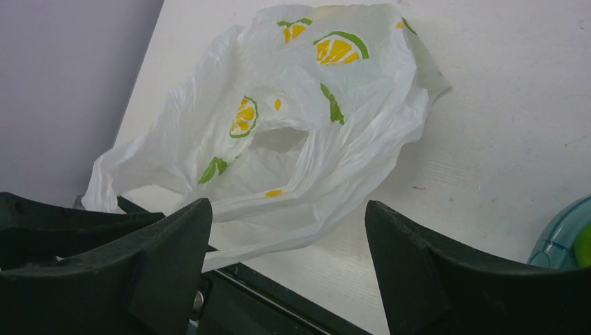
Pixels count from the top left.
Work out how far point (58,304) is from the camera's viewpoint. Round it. Approx. 2 in.
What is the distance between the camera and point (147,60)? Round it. Approx. 25 in.
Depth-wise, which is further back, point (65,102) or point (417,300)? Point (65,102).
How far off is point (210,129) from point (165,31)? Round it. Approx. 15 in.
